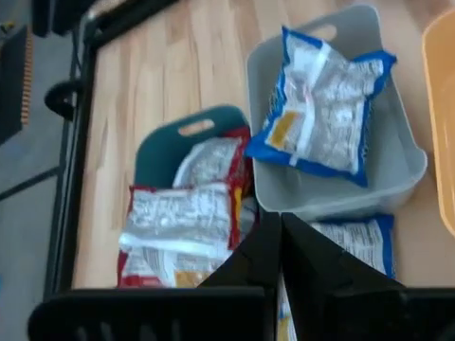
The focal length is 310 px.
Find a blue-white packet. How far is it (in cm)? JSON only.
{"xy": [311, 138], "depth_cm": 26.9}
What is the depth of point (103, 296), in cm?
3.5
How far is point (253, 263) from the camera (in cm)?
6.8
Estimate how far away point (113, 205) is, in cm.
48.2
